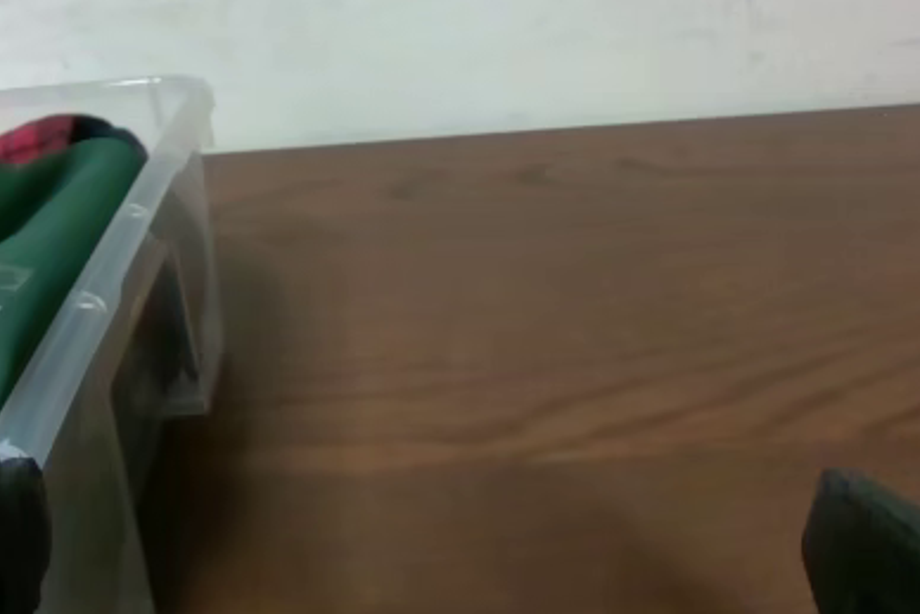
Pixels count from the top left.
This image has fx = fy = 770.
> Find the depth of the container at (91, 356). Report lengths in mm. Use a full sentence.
From the viewpoint of this photo, the container at (91, 356) is 198 millimeters away.
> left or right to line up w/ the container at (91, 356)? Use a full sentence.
The container at (91, 356) lies to the gripper's left.
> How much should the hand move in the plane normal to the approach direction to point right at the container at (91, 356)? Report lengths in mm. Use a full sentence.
The sideways and vertical offset from the gripper's axis to the container at (91, 356) is 87 millimeters left and 37 millimeters down.
